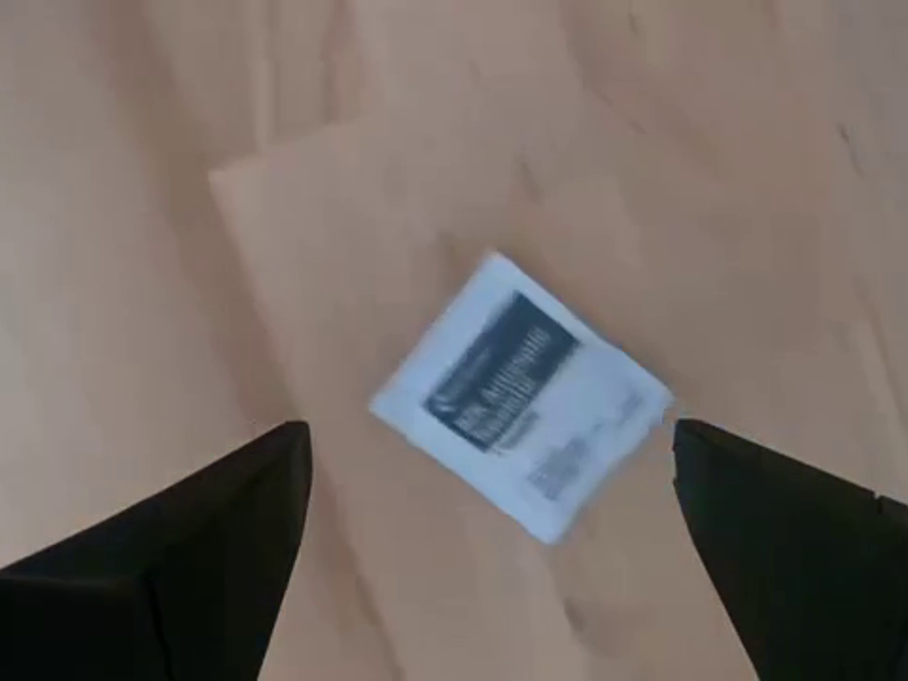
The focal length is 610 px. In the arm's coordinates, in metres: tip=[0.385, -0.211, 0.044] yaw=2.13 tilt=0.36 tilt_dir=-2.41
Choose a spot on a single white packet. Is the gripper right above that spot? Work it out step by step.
Single white packet: at (523, 400)
Going straight down, the gripper lands at: (495, 424)
Offset right in the image ≈ 0.007 m
Offset up in the image ≈ 0.006 m
Image right, in the arm's axes = (cos(yaw), sin(yaw)) = (cos(2.13), sin(2.13)) = (-0.531, 0.848)
Image up, in the arm's axes = (-sin(yaw), cos(yaw)) = (-0.848, -0.531)
Move = offset right × image right + offset up × image up = 0.007 × (-0.531, 0.848) + 0.006 × (-0.848, -0.531) = (-0.009, 0.003) m
Goal = tip + move = (0.385, -0.211) + (-0.009, 0.003) = (0.376, -0.208) m
Length of the move = √((-0.009)² + 0.003²) = 0.009 m
Lined up (within 0.02 m)? 0.009 < 0.02, so yes
